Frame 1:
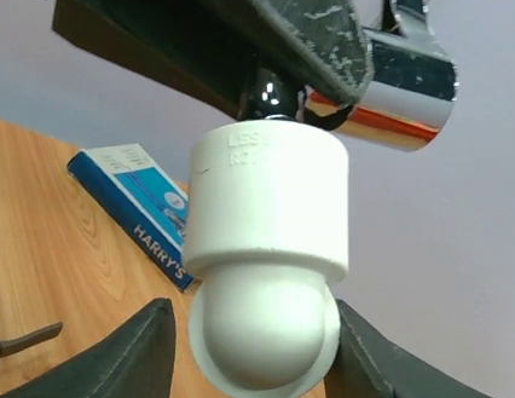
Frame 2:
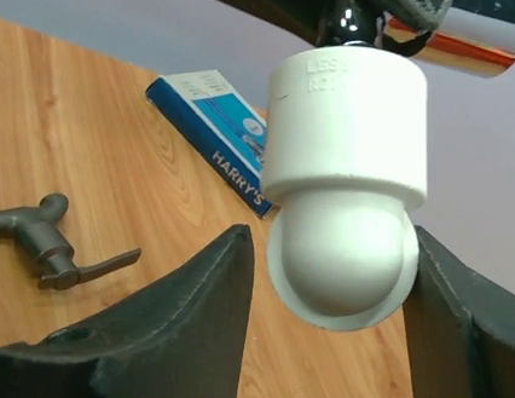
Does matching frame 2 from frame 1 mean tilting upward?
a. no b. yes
a
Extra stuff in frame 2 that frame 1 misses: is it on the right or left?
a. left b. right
a
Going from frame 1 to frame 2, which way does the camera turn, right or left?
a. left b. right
a
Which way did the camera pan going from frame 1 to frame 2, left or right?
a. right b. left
b
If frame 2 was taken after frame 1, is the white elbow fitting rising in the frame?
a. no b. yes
b
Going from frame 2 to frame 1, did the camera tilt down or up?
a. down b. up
b
